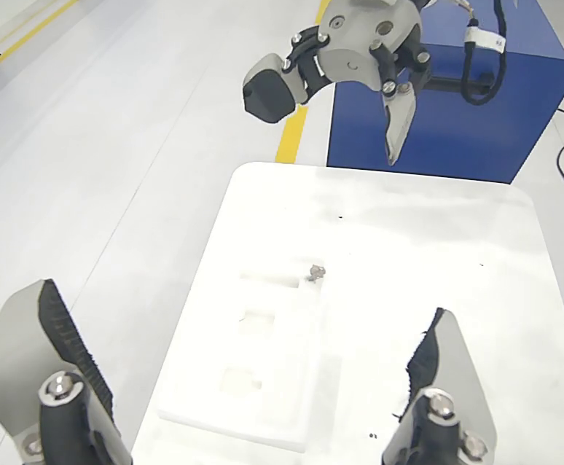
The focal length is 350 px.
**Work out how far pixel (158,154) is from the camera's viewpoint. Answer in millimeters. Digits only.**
1821

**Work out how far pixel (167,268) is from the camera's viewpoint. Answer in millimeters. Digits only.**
1335

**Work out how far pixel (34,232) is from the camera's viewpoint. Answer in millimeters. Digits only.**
1477

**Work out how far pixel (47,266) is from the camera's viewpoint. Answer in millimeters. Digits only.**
1348

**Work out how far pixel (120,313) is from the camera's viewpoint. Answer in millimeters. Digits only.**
1196

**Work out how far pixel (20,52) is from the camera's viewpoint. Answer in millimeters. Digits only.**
2819

